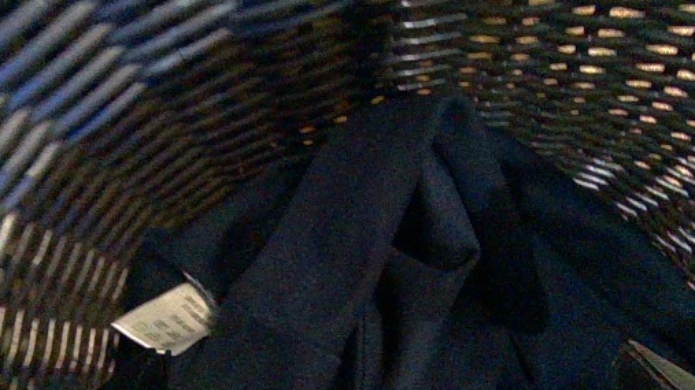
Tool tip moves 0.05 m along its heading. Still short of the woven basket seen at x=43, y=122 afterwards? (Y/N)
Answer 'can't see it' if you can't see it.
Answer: Y.
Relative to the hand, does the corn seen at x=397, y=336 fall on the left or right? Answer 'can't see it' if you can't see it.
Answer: can't see it
